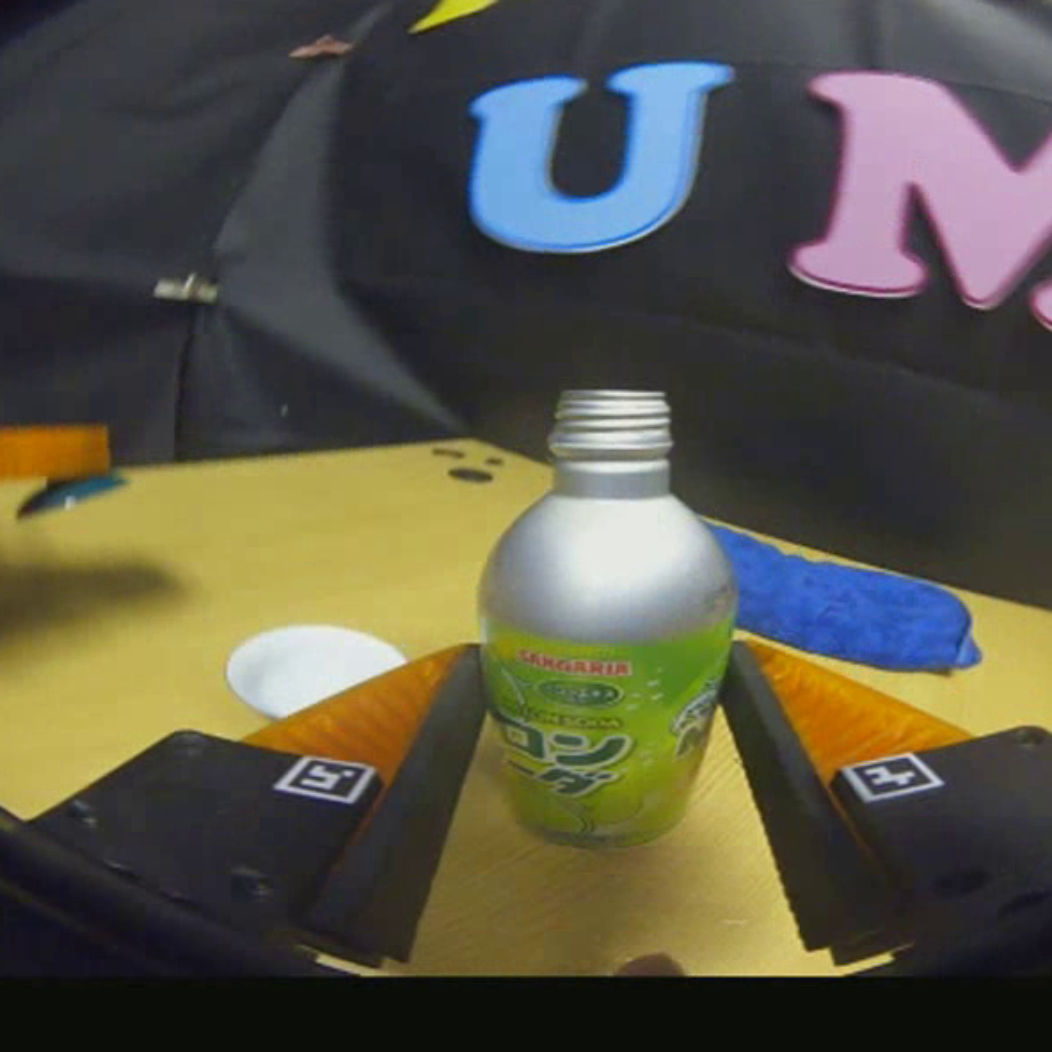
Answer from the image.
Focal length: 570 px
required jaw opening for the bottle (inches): 2.1
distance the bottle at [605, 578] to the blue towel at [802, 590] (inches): 14.8
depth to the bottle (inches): 4.3
